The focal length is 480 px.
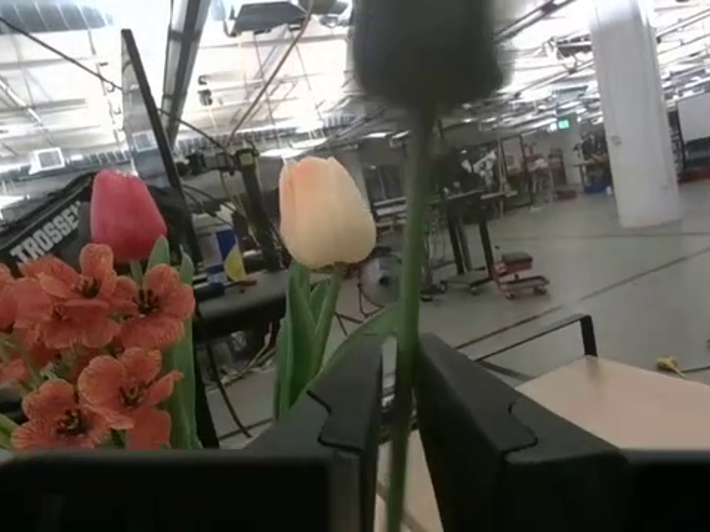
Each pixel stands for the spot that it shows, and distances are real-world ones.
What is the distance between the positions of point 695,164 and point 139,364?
5552 mm

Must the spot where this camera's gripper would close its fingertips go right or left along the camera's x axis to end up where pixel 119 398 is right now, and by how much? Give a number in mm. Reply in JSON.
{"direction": "left", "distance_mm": 88}

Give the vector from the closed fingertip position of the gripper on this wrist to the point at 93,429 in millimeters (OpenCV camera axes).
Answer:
(-99, 37, 53)

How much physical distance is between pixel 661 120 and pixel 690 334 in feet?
8.597

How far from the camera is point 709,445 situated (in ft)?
0.757

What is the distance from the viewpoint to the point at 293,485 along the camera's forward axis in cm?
3.5

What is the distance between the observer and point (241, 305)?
1061mm

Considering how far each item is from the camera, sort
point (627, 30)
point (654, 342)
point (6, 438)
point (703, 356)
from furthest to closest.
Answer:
point (627, 30), point (654, 342), point (703, 356), point (6, 438)

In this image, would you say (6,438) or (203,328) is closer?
(6,438)

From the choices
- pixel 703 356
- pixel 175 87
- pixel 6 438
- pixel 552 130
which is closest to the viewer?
pixel 6 438

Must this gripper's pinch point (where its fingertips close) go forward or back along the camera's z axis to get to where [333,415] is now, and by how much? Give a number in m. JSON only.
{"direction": "back", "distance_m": 0.042}

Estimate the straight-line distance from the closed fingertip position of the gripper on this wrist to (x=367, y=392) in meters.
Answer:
0.034

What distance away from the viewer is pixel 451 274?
197.28 inches

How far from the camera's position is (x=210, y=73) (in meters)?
4.266

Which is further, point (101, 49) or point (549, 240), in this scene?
point (549, 240)

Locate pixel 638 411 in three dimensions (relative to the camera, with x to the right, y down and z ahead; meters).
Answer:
(0.162, 0.083, 0.273)

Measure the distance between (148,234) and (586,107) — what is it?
18.106ft

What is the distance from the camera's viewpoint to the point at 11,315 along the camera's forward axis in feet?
0.552

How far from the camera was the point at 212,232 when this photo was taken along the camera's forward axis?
1348 millimetres

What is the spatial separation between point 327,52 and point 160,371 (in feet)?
15.436

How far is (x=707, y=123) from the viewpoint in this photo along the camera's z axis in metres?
4.321

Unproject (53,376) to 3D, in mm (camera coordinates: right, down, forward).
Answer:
(-111, 40, 174)

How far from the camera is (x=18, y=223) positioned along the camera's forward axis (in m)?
0.442

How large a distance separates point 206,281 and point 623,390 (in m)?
1.136

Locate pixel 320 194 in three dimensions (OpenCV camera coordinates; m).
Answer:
(-0.014, -0.028, 0.190)

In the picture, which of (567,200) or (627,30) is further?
(567,200)
